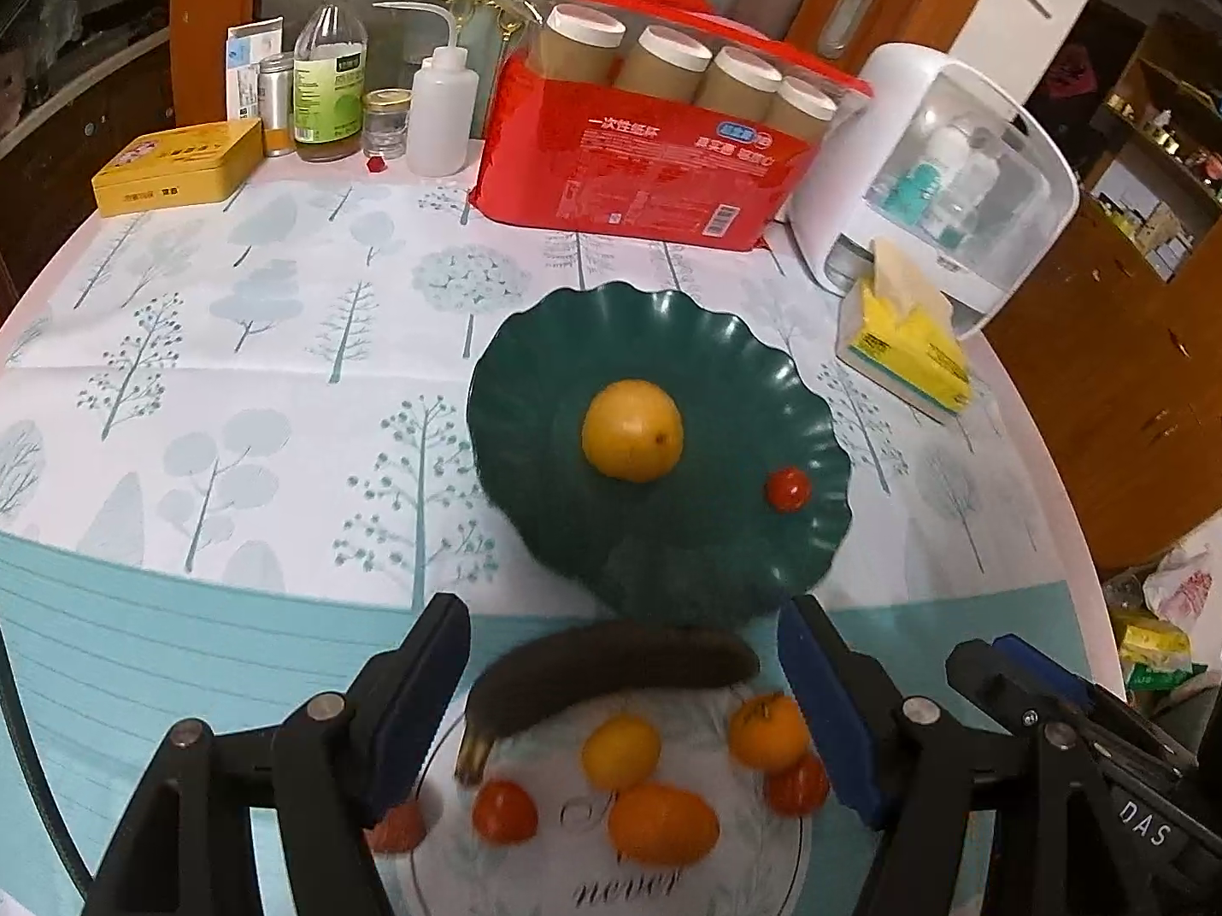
Query: Name the smaller of the two real objects: the yellow citrus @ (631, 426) or the green plate @ (694, 546).
Result: yellow citrus
Query: In the wrist camera's frame, what's the left/right, up/down and forward/back translation from the green plate @ (694, 546) to the yellow citrus @ (631, 426)? [centimetres] A rough figure will do.
Result: left by 4; up by 6; back by 3
Query: Toward the large orange @ (770, 735), how far does the green plate @ (694, 546) need to go in each camera direction: left/right, up/down, forward/back? [centimetres] A rough figure will do.
Result: right by 3; down by 8; back by 7
